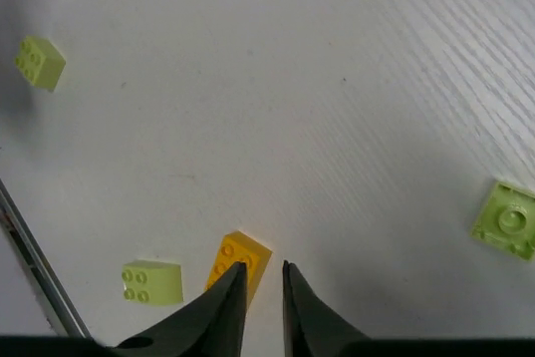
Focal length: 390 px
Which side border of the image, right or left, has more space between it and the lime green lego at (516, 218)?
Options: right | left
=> left
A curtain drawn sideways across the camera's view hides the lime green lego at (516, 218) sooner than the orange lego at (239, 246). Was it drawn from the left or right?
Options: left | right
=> right
